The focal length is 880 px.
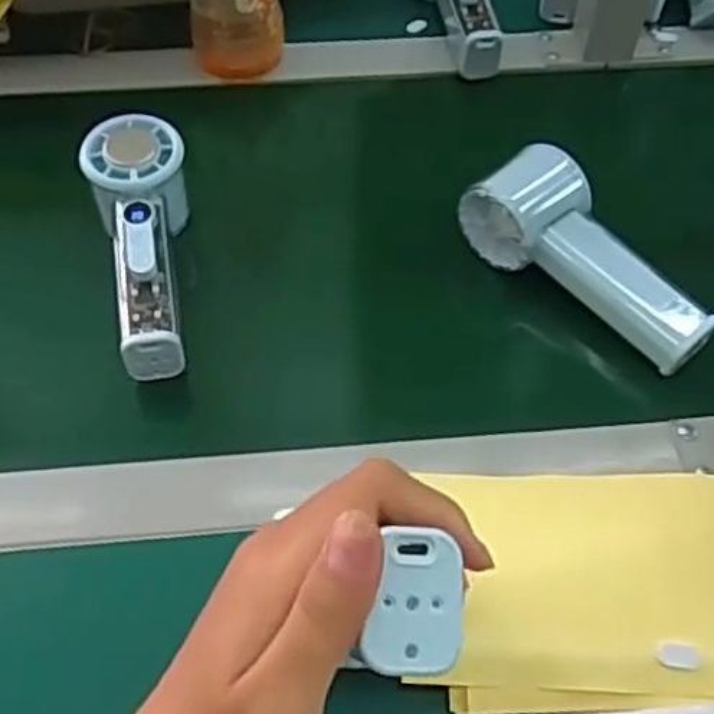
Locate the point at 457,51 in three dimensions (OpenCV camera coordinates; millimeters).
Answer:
(72, -221, 620)

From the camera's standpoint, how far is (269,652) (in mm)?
242

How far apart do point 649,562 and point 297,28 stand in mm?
508

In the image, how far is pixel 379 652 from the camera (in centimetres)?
24.9

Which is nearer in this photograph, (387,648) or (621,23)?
(387,648)

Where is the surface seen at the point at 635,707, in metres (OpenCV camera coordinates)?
(0.114, 0.143, 0.369)

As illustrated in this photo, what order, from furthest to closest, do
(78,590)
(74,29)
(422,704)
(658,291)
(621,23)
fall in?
(74,29) > (621,23) > (658,291) > (78,590) > (422,704)

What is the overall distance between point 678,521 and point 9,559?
0.314 m

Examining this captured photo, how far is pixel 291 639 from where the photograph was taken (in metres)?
0.242

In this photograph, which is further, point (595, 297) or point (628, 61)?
point (628, 61)

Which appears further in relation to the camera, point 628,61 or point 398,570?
point 628,61

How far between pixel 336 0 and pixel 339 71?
0.098 m

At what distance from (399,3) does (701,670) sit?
1.741ft

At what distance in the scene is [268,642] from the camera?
245mm

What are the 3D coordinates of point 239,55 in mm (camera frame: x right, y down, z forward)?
(-81, -209, 596)

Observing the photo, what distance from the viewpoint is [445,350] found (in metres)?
1.088

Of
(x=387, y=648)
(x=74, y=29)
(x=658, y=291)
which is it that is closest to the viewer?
(x=387, y=648)

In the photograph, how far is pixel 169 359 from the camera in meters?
0.461

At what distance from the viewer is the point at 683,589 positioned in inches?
15.89

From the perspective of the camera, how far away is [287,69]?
63.8 centimetres

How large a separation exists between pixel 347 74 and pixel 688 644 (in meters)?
0.449

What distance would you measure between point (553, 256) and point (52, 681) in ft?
1.083

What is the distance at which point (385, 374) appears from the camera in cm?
121.7
